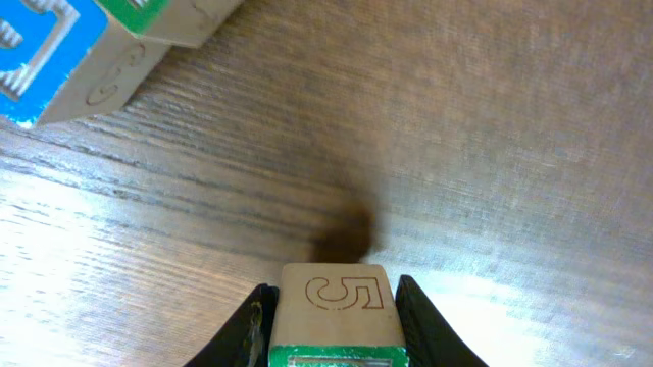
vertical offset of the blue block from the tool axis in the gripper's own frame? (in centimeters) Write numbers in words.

Six centimetres up

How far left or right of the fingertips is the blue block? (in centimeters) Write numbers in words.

Six centimetres to the left

